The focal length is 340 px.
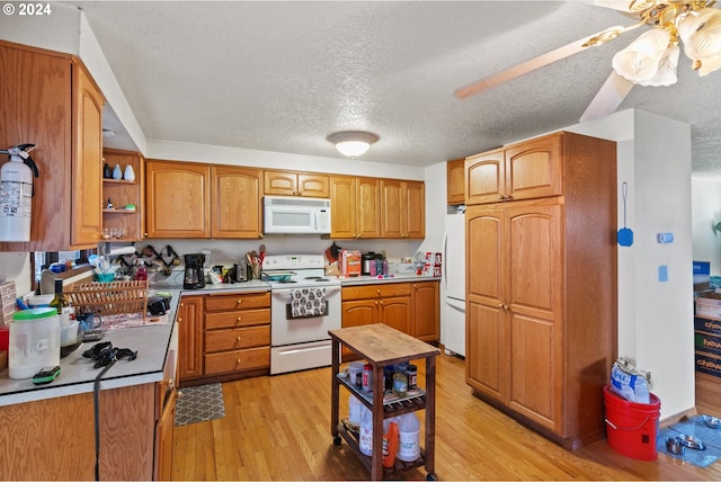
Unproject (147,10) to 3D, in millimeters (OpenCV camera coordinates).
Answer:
(-889, -959, 1427)

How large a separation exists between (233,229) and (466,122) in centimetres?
250

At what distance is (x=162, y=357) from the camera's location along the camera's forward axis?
4.87 ft

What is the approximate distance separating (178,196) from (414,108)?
7.94ft

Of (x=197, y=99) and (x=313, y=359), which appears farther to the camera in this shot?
(x=313, y=359)

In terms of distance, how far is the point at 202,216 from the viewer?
11.4 ft

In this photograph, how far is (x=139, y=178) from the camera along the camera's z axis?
3.04 meters

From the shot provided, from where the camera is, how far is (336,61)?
5.99 feet

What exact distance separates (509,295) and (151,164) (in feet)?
11.2

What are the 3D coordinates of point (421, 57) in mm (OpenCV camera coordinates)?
(320, -955, 1788)

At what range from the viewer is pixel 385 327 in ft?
7.78

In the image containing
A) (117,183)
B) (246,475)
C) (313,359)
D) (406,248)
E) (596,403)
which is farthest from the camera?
(406,248)

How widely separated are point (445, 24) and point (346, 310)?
2.92m

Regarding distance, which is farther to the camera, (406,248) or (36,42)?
(406,248)

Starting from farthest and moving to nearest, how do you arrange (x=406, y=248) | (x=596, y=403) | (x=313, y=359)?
(x=406, y=248) > (x=313, y=359) > (x=596, y=403)

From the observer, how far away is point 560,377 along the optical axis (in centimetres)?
221

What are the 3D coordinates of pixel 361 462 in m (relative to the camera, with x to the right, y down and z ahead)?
(0.00, 1.36, 2.10)

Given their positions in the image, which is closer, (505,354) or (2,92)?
(2,92)

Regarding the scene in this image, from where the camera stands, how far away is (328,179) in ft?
13.4

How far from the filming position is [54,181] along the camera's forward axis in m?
1.38

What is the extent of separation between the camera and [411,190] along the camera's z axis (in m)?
4.61

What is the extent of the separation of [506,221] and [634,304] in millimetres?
1011

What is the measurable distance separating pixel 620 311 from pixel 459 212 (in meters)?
1.97
